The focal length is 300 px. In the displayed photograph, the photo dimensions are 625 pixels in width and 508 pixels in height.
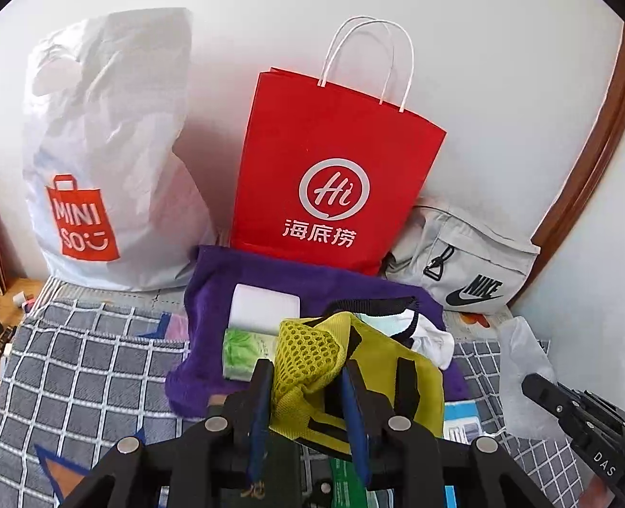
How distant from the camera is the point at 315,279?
41.1cm

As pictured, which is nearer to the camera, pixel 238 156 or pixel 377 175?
pixel 377 175

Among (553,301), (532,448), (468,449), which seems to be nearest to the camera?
(468,449)

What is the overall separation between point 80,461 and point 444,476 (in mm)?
303

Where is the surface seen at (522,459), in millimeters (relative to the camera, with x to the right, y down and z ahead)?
(328, 296, 276)

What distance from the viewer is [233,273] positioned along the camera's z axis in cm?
37.0

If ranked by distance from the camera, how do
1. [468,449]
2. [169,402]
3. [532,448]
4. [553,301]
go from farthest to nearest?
1. [553,301]
2. [532,448]
3. [169,402]
4. [468,449]

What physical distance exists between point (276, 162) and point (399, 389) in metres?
0.27

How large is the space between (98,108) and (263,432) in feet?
0.84

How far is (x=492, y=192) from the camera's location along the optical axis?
528mm

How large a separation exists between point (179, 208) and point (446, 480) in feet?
1.03

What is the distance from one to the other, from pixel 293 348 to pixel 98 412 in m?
0.25

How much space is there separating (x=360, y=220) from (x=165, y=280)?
0.850 feet

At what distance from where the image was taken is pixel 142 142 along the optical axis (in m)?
0.21

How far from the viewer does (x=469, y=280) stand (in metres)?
0.45

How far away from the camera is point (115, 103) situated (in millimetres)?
176

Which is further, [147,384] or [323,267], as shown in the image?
[323,267]

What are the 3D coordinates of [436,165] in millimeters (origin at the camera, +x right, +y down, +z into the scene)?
(220, -163, 479)

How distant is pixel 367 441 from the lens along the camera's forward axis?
66mm

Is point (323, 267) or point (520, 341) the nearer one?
point (520, 341)

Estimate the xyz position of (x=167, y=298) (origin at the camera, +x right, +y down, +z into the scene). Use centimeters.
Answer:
(-18.6, 5.3, 34.3)

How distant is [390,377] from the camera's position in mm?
145

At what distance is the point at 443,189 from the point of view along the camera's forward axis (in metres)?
0.51
